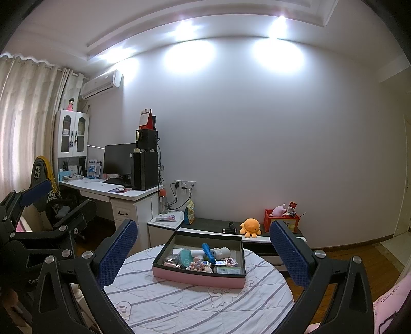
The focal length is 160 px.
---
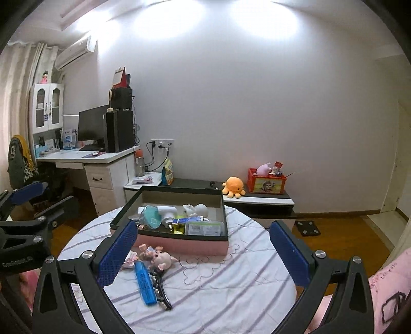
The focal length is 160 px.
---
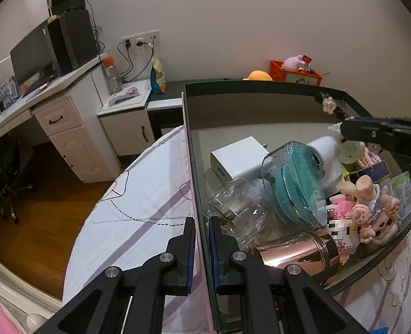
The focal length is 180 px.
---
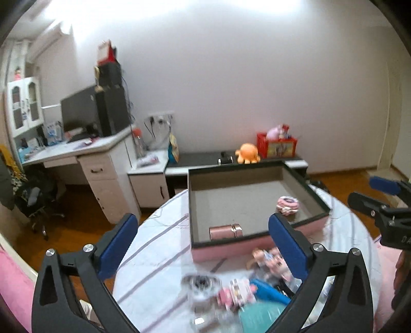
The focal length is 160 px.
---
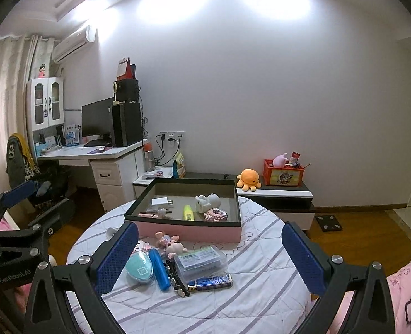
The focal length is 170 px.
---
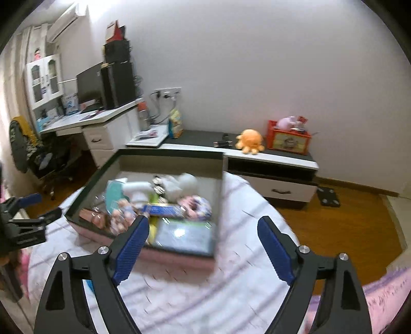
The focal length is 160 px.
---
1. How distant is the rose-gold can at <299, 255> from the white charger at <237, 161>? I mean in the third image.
0.10 metres
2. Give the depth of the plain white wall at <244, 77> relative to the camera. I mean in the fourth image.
1.15 metres
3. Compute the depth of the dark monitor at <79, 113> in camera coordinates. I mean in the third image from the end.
1.08 metres
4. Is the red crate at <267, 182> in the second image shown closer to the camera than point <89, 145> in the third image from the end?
no
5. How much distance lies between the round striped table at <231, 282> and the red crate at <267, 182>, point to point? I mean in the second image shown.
1.15 metres
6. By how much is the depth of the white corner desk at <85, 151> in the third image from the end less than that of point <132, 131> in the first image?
0.90 metres
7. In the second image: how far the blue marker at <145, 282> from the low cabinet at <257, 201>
1.11 metres
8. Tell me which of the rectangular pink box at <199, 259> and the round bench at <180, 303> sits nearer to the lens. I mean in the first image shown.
the round bench
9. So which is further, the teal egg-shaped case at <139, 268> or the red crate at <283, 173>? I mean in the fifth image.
the red crate
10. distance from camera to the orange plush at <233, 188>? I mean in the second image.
1.25 metres
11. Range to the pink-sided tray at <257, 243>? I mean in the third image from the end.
0.23 metres
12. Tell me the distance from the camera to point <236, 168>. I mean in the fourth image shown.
0.43 metres
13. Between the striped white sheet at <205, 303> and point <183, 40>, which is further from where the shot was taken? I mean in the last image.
point <183, 40>
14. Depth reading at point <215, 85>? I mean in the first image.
1.47 metres
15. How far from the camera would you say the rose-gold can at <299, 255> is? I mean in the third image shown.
0.08 metres
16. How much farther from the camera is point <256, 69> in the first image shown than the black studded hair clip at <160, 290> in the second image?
1.12 metres
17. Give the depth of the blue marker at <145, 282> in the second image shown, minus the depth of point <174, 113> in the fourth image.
-1.06 metres
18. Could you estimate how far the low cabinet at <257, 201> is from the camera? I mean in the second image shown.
1.20 metres
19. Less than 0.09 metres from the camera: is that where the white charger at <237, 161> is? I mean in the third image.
no
